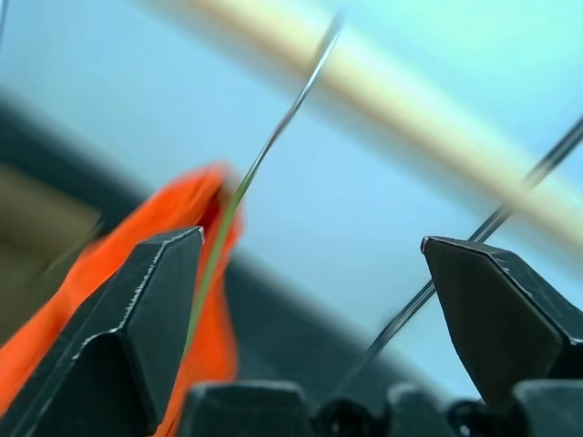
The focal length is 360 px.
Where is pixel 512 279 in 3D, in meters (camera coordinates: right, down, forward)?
(0.044, 0.012, 0.070)

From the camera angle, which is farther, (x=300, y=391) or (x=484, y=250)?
(x=484, y=250)

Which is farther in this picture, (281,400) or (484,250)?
(484,250)

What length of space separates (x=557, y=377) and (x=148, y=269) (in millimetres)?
76

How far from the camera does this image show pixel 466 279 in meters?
0.085

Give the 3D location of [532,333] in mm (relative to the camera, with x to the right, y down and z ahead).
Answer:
(44, 21, 64)

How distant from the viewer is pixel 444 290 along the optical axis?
97 millimetres

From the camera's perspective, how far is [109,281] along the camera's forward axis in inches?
2.69

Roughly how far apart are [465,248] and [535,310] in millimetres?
24

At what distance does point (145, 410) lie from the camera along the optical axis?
2.61 inches

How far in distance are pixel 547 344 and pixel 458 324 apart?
0.027m

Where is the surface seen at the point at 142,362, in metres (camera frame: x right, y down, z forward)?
(-0.025, 0.025, 0.062)

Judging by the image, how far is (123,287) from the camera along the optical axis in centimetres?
6.6

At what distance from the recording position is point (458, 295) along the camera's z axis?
0.290 feet

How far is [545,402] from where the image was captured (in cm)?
5.3

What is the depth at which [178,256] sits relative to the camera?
0.273ft

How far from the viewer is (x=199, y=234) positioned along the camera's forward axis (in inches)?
4.08
